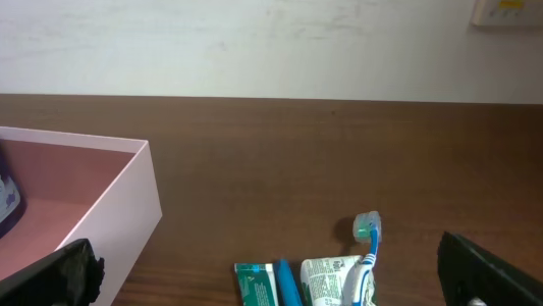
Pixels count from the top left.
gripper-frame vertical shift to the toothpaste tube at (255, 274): 14.9 cm down
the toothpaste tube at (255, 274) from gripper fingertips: 19.9 cm
